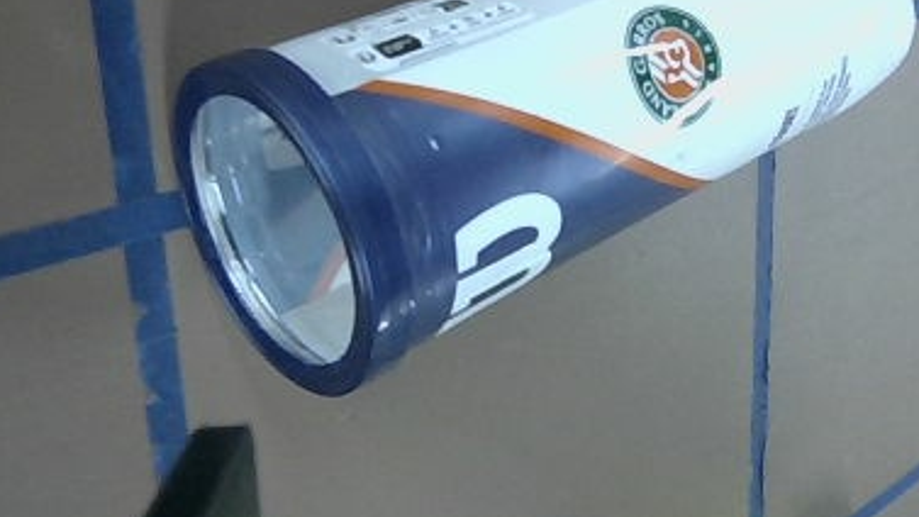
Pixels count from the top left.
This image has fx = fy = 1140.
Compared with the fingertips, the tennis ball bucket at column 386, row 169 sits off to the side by 1.5 inches left.
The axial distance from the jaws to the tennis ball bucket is 2.6 inches.
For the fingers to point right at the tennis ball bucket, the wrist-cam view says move up.
